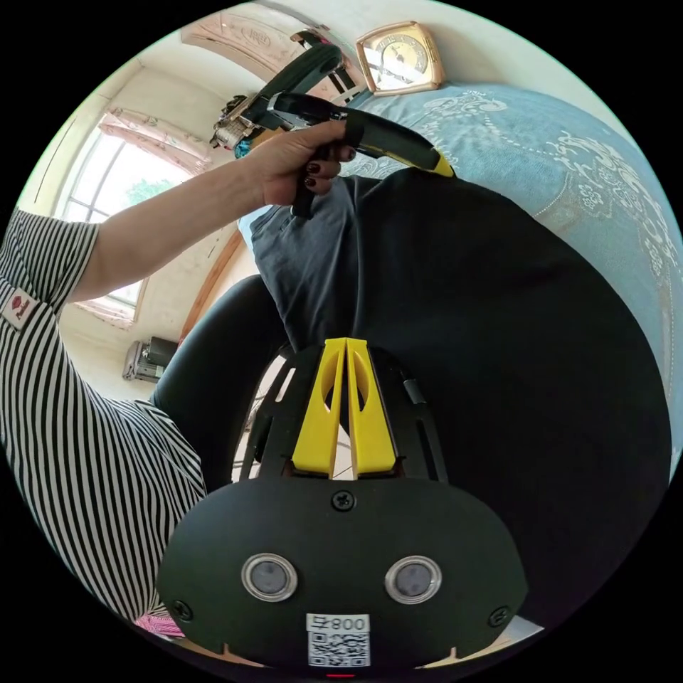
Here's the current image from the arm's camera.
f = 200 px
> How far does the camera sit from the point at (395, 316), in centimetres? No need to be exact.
The camera is 16 cm from the point at (395, 316).
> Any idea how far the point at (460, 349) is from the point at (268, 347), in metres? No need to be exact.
approx 0.33 m
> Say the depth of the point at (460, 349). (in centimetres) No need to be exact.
Approximately 13 cm.
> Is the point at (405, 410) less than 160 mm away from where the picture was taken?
yep
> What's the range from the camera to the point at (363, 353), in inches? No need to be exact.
About 4 in.
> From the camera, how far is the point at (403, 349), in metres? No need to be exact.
Its depth is about 0.15 m.
